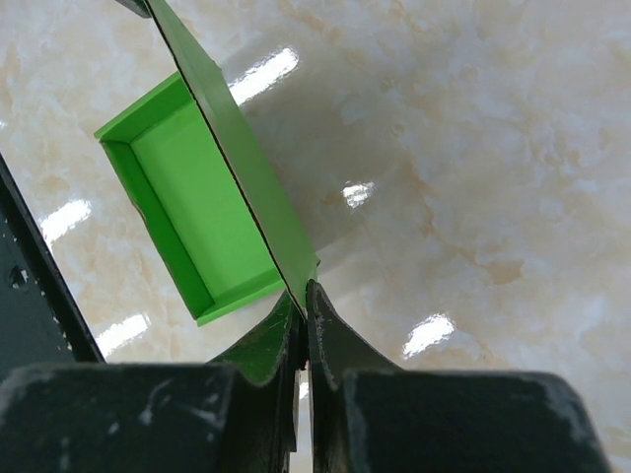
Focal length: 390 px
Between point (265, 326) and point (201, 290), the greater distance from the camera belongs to point (201, 290).
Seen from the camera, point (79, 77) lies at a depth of 28.0 cm.
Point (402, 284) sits 24.2 cm from the camera.
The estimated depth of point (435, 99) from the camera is 23.3 cm.
